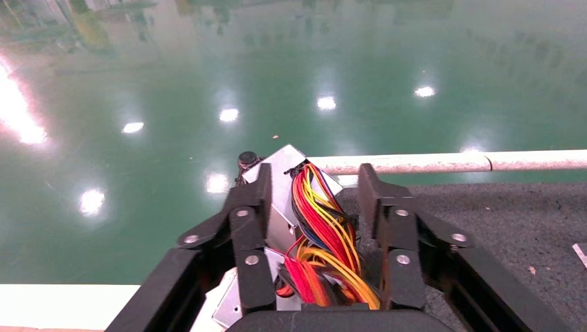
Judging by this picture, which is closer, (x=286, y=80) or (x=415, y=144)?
(x=415, y=144)

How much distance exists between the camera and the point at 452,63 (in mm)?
2558

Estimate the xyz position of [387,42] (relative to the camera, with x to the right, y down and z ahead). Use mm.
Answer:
(892, -1241, 2937)

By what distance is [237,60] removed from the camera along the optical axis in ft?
9.073

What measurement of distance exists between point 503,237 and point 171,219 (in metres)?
1.378

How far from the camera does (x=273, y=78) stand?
2475mm

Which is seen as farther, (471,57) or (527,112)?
(471,57)

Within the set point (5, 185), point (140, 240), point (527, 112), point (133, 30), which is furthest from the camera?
point (133, 30)

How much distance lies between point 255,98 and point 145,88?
947 mm

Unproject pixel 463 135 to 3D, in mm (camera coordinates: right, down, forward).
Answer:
(1021, -204, 1830)

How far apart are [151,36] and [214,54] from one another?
1.038 metres

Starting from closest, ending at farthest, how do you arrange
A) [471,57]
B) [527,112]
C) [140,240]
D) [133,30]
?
[140,240] → [527,112] → [471,57] → [133,30]

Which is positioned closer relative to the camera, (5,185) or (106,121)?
(5,185)

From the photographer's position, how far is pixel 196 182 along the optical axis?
162.9cm

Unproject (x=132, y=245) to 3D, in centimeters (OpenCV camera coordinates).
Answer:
(-73.7, 34.6, 135.1)

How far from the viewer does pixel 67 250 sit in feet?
4.408

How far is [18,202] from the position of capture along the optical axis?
5.155 ft

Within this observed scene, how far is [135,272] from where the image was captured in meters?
1.253

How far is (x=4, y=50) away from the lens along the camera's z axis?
319.7 centimetres

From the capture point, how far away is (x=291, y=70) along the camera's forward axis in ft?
8.404

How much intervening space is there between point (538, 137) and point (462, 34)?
1.741m

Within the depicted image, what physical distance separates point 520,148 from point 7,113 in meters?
3.511

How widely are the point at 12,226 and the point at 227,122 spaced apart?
1.233m
